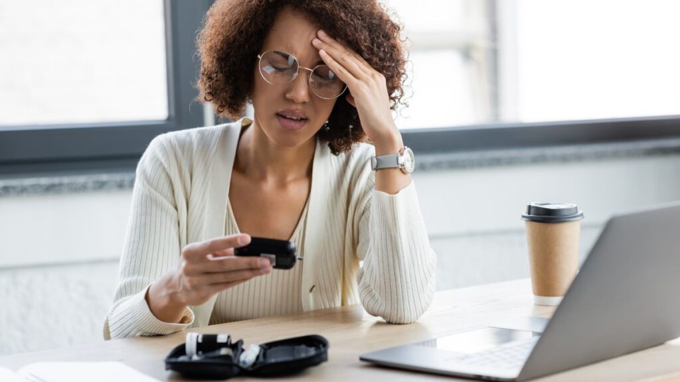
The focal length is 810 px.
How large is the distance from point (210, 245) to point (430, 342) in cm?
35

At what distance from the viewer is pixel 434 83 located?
9.50 feet

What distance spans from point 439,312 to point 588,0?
1.95 metres

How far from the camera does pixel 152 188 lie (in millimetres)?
1544

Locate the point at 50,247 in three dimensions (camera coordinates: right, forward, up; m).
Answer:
(-0.81, 2.28, -0.16)

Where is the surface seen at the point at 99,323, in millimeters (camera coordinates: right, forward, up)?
(-699, 2365, -388)

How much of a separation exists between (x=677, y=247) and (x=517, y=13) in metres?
2.06

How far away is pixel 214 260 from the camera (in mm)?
1137

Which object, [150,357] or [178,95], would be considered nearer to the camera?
[150,357]

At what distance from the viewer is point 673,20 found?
3049 mm

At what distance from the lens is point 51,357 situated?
3.68ft

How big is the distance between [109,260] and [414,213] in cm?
117

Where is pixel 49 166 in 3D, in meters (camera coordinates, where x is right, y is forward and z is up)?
(-0.85, 2.37, 0.07)

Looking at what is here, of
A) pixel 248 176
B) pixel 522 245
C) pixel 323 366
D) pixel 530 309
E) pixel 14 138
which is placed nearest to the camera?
pixel 323 366

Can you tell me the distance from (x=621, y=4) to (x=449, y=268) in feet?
3.95

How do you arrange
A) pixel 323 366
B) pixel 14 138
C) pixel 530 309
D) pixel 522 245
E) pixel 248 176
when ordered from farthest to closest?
1. pixel 522 245
2. pixel 14 138
3. pixel 248 176
4. pixel 530 309
5. pixel 323 366

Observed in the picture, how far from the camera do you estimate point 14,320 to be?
2273 millimetres

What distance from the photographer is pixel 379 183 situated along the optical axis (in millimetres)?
1511

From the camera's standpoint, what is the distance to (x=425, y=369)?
1.04 meters

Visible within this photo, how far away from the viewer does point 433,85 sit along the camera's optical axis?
9.50 ft

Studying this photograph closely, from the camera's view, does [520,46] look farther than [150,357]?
Yes

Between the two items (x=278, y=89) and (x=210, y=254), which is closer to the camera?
(x=210, y=254)

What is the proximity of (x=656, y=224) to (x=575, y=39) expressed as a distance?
2.20 m
